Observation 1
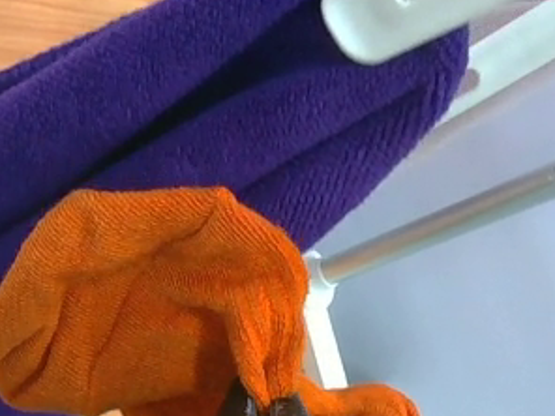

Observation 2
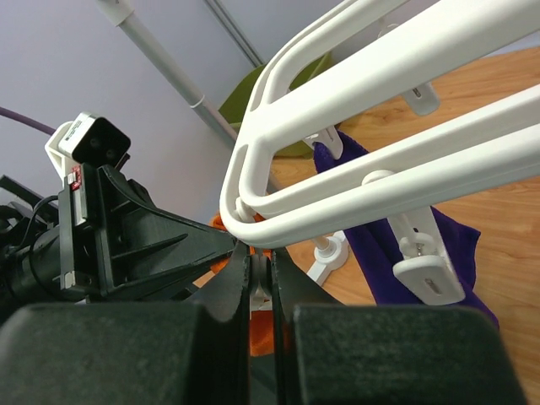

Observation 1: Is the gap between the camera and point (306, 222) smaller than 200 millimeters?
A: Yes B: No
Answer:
A
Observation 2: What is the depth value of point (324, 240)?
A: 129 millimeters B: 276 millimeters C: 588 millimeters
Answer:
C
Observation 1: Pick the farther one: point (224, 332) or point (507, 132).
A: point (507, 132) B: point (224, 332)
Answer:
A
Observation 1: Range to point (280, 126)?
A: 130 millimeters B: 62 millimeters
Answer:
A
